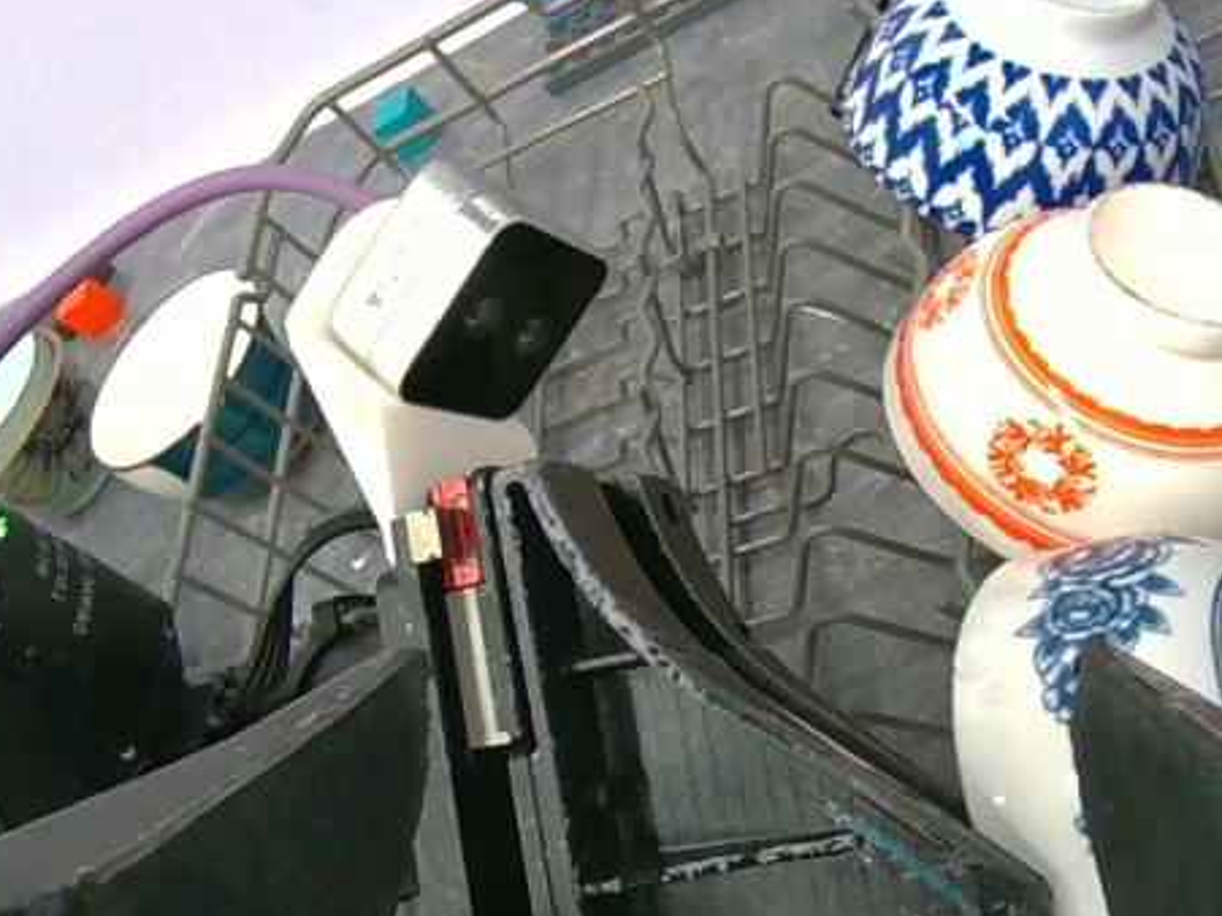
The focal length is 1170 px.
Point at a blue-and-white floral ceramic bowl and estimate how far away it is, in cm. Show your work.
Location: (1025, 82)
Edges: (845, 118), (1184, 35)
Size in the image = sqrt((1184 - 845)^2 + (118 - 35)^2) = 349 px
Actual size ≈ 9.9 cm
Depth = focal length * actual size / size in the image = 1170 * 9.9 / 349 = 33.2 cm
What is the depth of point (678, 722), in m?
0.211
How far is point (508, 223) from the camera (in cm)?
21.8
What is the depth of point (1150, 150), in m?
0.331
